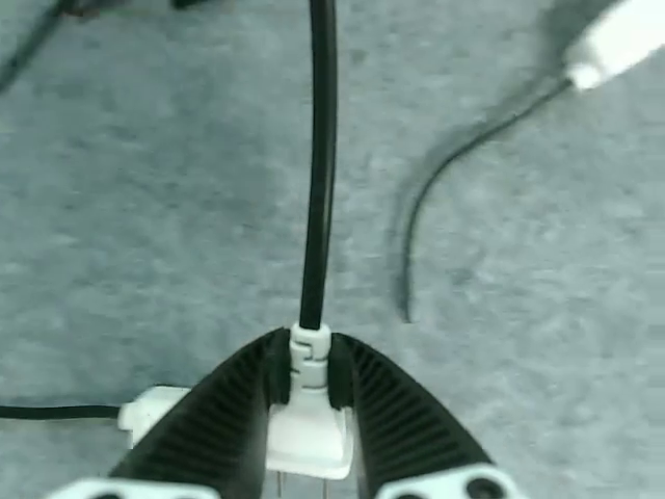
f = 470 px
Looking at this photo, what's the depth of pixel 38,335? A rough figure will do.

roughly 21 centimetres

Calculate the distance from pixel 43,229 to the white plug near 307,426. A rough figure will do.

roughly 16 centimetres

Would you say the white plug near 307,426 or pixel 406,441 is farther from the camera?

the white plug near 307,426

